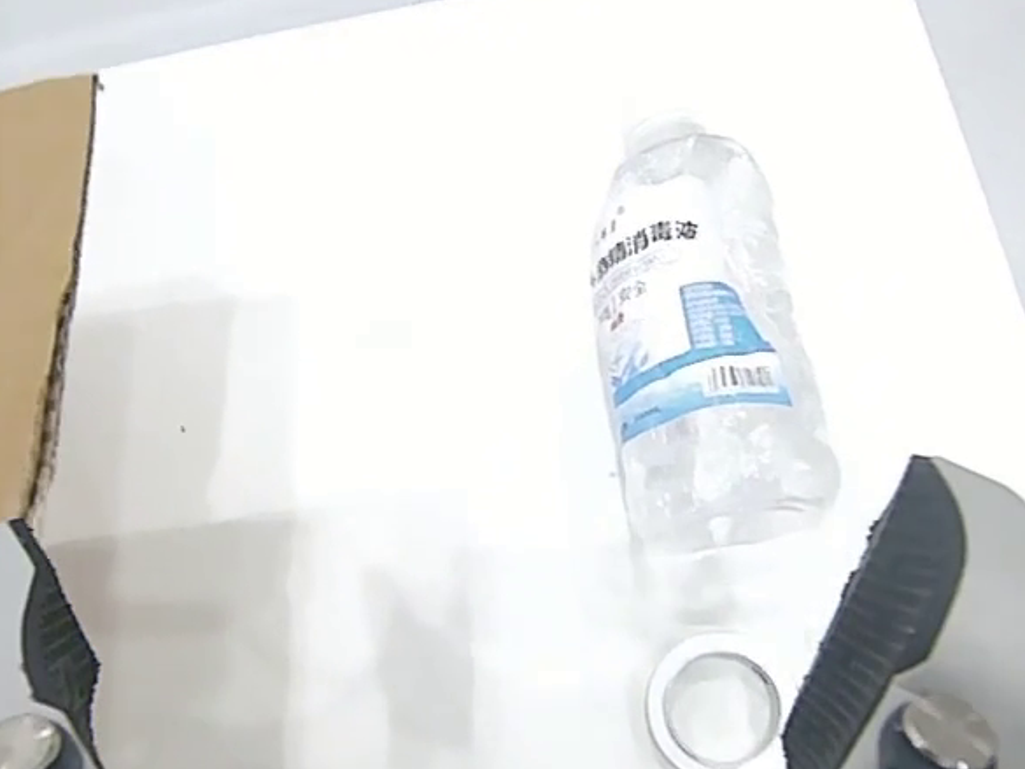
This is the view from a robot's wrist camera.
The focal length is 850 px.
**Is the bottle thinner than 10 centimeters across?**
Yes.

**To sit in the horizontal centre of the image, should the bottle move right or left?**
left

